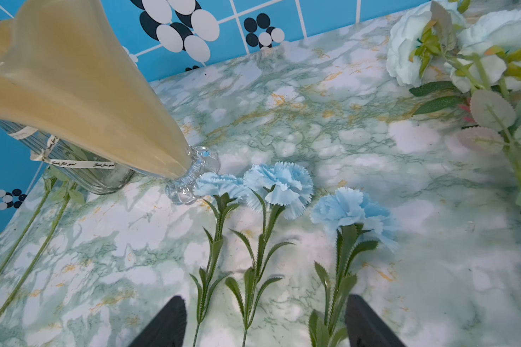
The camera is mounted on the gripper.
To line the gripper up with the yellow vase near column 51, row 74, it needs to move 15.1 cm to the left.
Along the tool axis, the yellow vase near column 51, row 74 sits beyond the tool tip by 11.8 cm.
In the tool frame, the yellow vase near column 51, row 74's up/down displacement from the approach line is 7.1 cm up.
